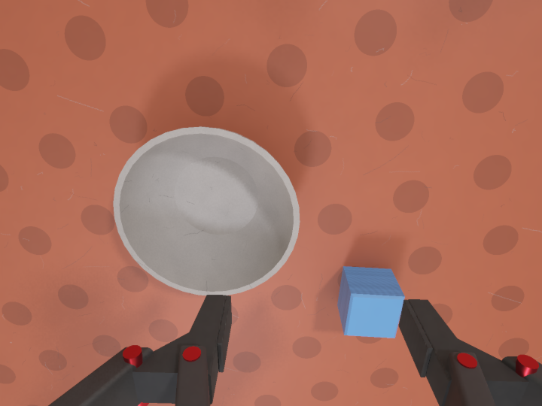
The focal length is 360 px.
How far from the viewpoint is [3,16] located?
6.88 inches

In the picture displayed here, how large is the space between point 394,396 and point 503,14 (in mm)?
254

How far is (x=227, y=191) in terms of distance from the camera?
0.203 metres

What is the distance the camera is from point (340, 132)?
0.632 ft

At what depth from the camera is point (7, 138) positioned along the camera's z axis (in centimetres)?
19.9

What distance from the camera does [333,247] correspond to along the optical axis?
220 mm

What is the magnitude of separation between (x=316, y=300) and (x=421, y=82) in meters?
0.144

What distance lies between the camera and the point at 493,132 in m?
0.190

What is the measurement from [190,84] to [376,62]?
0.094 meters

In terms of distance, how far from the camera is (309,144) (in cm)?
19.6

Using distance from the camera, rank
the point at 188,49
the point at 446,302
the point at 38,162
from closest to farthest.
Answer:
the point at 188,49 → the point at 38,162 → the point at 446,302

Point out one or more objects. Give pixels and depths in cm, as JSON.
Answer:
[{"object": "block", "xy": [369, 302], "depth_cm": 19.9}, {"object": "bowl", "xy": [206, 211], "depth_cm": 20.8}]

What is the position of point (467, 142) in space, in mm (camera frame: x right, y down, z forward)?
(106, -33, 193)

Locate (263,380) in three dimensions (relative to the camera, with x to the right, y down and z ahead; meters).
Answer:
(-0.006, 0.132, 0.266)

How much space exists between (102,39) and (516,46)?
20.2cm

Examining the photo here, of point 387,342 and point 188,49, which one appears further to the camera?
point 387,342

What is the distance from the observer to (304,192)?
206 millimetres

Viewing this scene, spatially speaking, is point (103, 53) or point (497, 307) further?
point (497, 307)
